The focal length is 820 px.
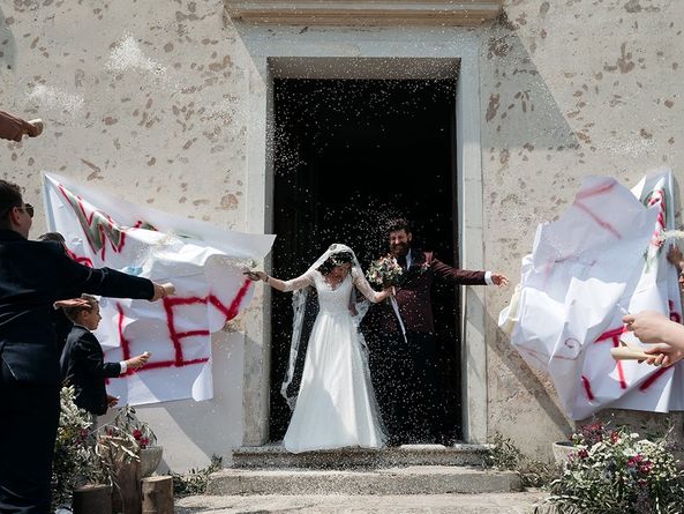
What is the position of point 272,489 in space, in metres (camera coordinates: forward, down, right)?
(5.54, 1.57, -0.47)

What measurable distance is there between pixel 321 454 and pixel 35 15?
13.5ft

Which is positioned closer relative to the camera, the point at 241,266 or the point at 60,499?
the point at 60,499

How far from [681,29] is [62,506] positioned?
5.49 meters

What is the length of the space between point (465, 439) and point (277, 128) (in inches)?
121

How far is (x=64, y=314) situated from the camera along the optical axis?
4.57m

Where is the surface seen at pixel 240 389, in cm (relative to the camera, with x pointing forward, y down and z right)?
(614, 100, -76)

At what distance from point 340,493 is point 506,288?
1.97m

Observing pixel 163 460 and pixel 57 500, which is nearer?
pixel 57 500

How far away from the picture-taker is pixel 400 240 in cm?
645

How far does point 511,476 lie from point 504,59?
10.3 ft

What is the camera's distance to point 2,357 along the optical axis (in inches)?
111

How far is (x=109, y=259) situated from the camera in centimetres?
602

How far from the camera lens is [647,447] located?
13.3 ft

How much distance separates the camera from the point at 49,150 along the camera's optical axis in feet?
21.1

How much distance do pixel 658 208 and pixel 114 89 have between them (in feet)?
13.9

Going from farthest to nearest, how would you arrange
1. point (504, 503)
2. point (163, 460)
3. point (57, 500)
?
1. point (163, 460)
2. point (504, 503)
3. point (57, 500)

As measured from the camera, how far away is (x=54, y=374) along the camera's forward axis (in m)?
2.90

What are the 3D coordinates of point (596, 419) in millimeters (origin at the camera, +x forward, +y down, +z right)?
(5960, 1192, 1868)

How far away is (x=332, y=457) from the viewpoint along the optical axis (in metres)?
5.86

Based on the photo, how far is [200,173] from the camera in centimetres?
634

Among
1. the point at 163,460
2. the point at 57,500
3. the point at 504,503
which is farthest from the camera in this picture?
the point at 163,460
